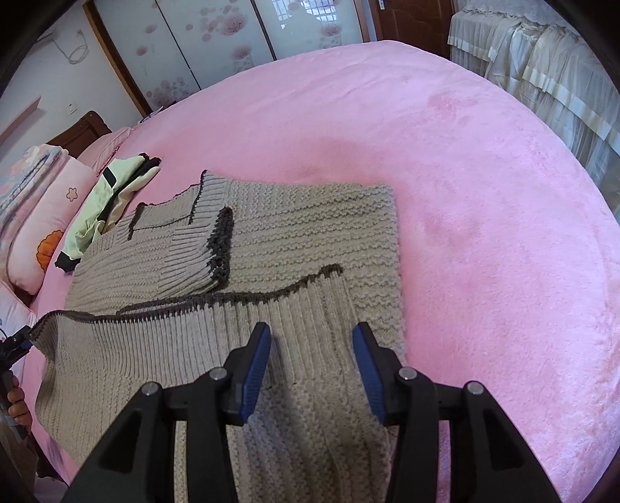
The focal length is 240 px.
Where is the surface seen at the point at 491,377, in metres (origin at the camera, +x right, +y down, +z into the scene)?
(0.111, 0.068, 0.102)

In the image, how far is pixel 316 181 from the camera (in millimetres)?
227

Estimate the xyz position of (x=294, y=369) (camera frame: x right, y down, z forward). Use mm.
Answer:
(-9, 56, 121)

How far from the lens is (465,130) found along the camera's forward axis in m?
0.219

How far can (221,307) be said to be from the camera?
0.157m

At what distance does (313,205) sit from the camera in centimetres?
19.4

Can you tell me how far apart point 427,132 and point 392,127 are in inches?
1.80

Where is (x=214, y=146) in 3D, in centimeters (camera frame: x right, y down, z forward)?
(-17.5, -21.7, 36.4)

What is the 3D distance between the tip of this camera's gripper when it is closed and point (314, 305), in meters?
0.018

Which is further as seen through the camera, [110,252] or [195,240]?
[110,252]

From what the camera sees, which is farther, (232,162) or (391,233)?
(232,162)

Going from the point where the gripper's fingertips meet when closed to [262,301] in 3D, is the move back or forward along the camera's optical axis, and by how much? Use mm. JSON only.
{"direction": "forward", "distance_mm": 23}

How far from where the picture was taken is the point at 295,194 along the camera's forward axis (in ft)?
0.687

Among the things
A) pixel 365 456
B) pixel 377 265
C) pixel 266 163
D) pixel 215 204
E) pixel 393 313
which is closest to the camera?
pixel 365 456

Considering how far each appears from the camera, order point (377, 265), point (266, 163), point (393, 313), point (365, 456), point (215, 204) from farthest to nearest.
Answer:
1. point (266, 163)
2. point (215, 204)
3. point (377, 265)
4. point (393, 313)
5. point (365, 456)

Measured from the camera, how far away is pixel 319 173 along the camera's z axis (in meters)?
0.233

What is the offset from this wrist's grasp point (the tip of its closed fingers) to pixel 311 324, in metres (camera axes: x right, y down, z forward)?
(-0.001, -0.003, 0.005)

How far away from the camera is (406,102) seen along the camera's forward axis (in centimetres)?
28.5

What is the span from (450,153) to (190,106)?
3.439ft

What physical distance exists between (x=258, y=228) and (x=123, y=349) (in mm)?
183

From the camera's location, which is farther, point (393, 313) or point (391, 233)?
point (391, 233)

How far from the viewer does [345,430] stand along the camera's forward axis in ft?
0.312

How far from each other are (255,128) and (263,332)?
1.216 feet

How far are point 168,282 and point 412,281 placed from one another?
204 mm

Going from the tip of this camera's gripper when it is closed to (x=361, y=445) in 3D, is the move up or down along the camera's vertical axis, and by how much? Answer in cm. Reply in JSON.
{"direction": "down", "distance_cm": 5.1}

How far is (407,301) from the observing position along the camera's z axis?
14.3 cm

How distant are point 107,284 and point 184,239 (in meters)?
0.143
